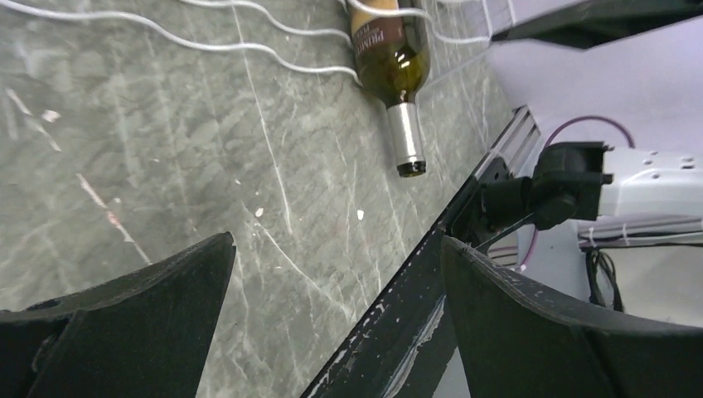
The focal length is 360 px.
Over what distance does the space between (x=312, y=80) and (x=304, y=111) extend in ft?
0.119

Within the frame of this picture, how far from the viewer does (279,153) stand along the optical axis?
0.308 metres

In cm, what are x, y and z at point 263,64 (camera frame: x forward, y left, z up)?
(31.5, 7.7, 12.1)

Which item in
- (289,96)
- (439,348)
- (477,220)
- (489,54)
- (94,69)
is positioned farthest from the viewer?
(489,54)

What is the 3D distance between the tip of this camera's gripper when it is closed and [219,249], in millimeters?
46

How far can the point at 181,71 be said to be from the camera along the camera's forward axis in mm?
267

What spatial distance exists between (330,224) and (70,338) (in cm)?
26.6

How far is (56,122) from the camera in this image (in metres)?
0.212

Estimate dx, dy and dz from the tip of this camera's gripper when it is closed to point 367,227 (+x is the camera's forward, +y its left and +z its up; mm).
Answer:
(207, -23, -9)

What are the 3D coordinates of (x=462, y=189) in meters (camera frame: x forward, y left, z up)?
(0.480, -0.150, 0.016)

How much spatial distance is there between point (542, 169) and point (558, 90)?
30.7 centimetres

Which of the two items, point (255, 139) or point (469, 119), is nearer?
point (255, 139)

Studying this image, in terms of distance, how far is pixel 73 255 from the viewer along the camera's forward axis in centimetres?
20.5

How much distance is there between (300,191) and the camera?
31.4 cm

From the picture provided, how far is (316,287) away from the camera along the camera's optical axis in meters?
0.305

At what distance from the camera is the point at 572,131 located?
64.5 centimetres

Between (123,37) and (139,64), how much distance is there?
0.020m

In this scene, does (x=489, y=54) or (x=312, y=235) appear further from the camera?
(x=489, y=54)

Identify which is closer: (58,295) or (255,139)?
(58,295)

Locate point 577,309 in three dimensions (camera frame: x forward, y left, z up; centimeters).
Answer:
(7.4, -4.8, -2.3)

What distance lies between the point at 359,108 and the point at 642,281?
0.905 m

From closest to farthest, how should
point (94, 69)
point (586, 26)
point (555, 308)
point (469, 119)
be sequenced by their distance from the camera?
point (555, 308)
point (586, 26)
point (94, 69)
point (469, 119)

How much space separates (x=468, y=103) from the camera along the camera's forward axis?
1.764ft

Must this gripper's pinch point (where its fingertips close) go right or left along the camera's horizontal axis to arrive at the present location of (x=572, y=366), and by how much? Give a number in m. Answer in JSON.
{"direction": "right", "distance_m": 0.044}

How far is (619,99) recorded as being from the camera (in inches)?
22.75

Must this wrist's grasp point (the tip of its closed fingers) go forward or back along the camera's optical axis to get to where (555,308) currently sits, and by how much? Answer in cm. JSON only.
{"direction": "back", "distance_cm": 7.4}

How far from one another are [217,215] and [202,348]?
6.15 inches
